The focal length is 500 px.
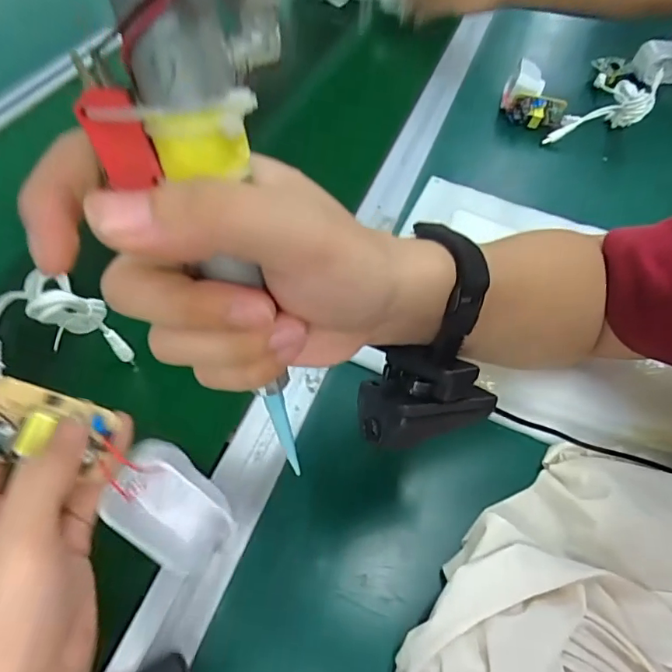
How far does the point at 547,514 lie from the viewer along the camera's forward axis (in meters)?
0.320

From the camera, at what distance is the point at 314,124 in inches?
41.93

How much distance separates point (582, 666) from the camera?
23.8 centimetres

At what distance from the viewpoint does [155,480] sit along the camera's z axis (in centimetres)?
29.6

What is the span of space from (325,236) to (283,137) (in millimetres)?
1051

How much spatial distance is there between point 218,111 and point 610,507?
0.292m

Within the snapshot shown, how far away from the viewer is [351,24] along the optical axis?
82.3 centimetres

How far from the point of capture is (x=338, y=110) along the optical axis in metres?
1.024

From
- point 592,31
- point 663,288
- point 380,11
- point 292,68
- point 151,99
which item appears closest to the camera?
point 151,99

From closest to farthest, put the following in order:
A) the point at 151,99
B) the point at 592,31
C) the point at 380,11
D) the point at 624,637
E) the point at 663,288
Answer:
the point at 151,99 < the point at 624,637 < the point at 663,288 < the point at 592,31 < the point at 380,11

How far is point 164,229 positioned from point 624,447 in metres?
0.345

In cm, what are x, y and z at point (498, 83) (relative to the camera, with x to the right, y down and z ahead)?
(23.5, -36.6, 71.9)

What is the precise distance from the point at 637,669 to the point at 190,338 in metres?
0.263

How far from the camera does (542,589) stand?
0.251m

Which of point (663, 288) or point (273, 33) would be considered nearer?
point (273, 33)

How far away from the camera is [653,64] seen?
2.195ft

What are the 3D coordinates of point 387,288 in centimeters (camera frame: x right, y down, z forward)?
(1.9, -1.7, 17.7)

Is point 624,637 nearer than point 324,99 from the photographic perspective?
Yes

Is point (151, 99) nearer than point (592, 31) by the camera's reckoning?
Yes

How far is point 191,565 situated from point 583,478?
0.245 m

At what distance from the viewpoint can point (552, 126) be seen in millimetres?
596

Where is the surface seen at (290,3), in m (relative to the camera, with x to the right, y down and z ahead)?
(-0.077, -0.562, 0.837)

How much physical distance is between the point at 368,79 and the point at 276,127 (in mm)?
241
